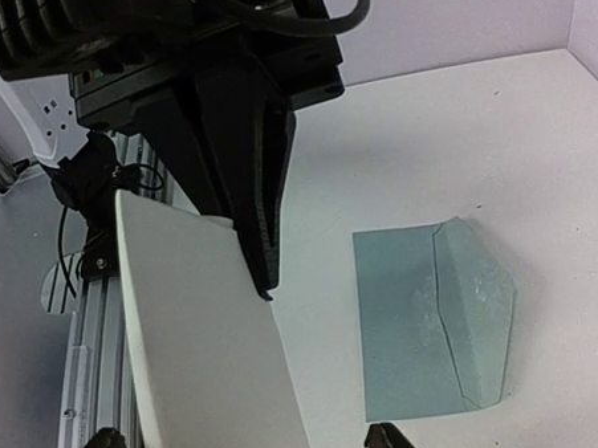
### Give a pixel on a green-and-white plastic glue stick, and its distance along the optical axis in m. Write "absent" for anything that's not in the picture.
absent

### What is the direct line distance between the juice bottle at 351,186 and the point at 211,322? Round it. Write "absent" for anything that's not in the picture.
absent

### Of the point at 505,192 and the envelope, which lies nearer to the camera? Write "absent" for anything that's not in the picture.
the envelope

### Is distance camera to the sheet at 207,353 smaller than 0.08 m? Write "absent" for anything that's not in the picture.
no

